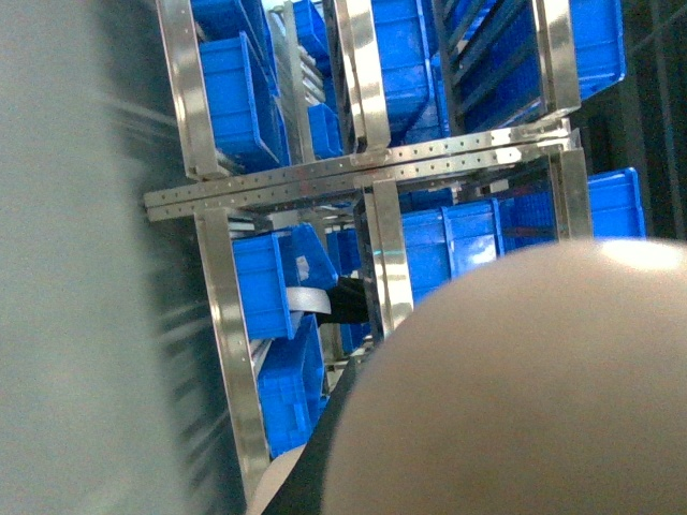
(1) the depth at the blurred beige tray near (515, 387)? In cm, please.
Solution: 6
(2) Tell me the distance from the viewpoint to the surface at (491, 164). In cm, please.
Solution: 137
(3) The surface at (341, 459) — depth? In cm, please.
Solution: 8
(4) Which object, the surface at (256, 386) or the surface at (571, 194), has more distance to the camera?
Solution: surface at (256, 386)
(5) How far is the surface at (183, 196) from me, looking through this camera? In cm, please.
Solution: 152
